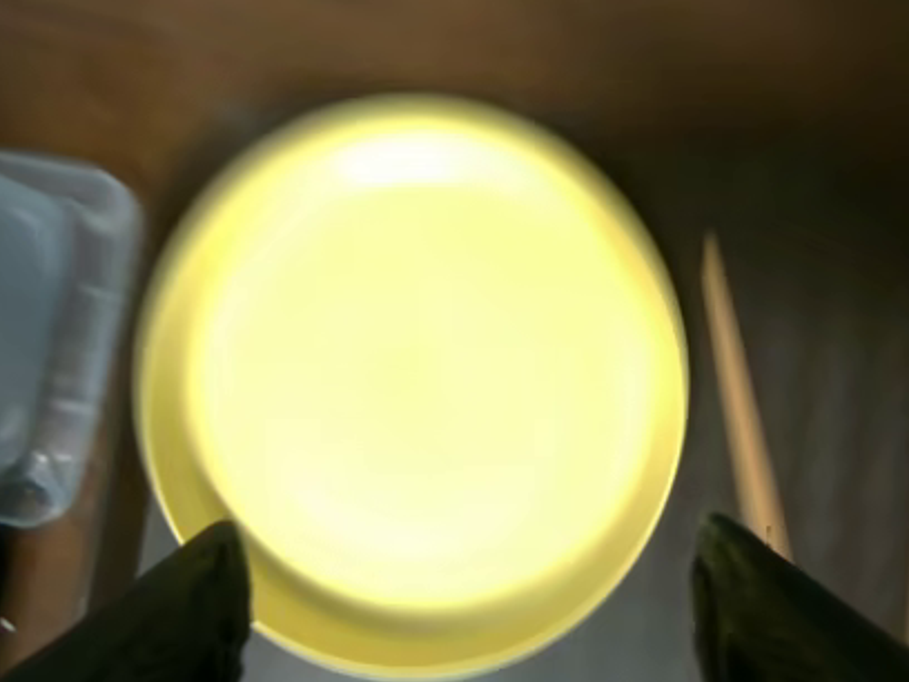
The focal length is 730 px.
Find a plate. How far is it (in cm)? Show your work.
Pixel: (415, 377)
Endpoints: (137, 387), (687, 387)
Size in pixels = 687 - 137 = 550 px
True size ~ 18.7 cm
Distance = focal length * true size / size in pixels = 730 * 18.7 / 550 = 24.8 cm
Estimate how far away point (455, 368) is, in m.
0.256
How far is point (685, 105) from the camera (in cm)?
25.5
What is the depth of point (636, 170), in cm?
25.4
